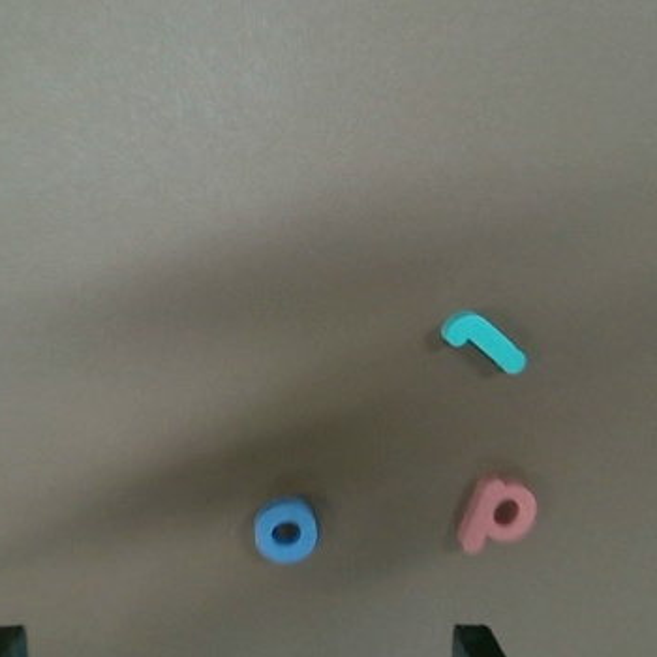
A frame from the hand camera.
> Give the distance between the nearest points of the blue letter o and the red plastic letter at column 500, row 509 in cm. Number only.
5.8
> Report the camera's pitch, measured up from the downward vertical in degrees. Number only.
14
